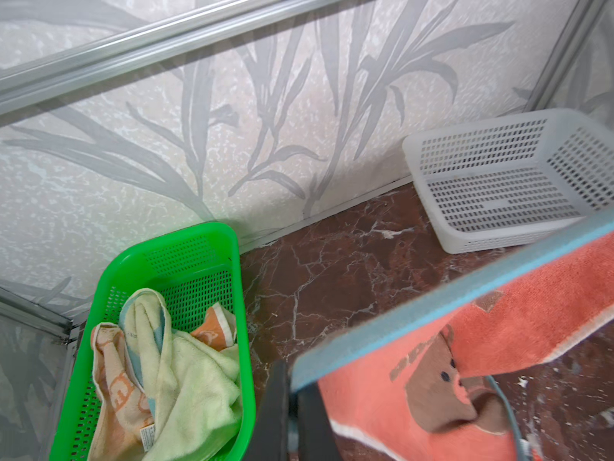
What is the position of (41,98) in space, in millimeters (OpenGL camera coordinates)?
(-306, 142, -284)

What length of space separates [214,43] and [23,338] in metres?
0.627

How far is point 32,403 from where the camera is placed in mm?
462

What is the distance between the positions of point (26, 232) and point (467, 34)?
82.4 cm

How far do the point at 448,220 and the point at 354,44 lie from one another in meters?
0.360

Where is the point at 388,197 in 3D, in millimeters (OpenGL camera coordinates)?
(189, 73, -615)

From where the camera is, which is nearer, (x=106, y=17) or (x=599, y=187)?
(x=106, y=17)

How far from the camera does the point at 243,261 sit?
566 millimetres

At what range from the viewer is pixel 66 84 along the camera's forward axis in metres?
0.284

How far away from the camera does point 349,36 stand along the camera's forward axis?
403 millimetres

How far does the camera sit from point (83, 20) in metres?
0.281

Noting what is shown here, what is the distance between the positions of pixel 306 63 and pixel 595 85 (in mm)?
611

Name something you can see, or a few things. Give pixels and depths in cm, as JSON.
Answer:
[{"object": "green basket", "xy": [235, 281], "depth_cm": 42.6}, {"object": "pale yellow towel", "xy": [192, 375], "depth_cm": 37.5}]

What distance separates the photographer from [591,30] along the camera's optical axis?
0.524 meters

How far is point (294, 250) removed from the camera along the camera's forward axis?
1.848ft

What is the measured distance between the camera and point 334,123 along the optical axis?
498 mm

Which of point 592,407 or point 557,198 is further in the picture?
point 557,198
